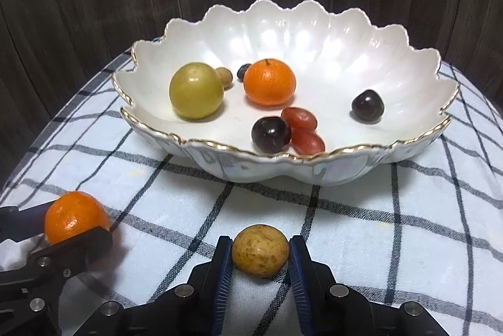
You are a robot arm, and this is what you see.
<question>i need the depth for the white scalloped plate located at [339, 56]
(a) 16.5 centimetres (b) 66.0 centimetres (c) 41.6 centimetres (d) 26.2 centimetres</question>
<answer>(d) 26.2 centimetres</answer>
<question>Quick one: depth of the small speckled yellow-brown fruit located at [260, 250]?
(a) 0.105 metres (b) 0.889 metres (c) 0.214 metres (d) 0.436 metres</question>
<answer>(a) 0.105 metres</answer>
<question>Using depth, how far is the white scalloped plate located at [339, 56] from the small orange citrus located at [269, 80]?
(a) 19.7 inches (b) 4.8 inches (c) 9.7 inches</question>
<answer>(b) 4.8 inches</answer>
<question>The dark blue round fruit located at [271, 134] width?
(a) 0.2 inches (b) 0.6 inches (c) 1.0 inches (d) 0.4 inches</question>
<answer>(c) 1.0 inches</answer>
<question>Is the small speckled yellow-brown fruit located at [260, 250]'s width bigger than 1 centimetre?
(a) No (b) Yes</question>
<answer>(b) Yes</answer>
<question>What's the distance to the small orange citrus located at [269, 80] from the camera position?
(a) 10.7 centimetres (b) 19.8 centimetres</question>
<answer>(b) 19.8 centimetres</answer>
